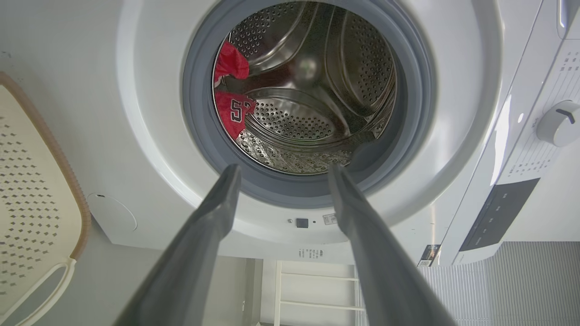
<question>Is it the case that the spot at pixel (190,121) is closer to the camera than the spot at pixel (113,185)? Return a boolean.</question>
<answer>true</answer>
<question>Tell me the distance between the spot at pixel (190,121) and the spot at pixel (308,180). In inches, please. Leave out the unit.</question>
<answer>9.1</answer>
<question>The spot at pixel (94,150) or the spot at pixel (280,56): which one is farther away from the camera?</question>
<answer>spot at pixel (280,56)</answer>
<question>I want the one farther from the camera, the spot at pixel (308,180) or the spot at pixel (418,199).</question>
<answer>spot at pixel (308,180)</answer>
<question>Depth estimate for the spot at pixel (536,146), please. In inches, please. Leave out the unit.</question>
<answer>11.3</answer>
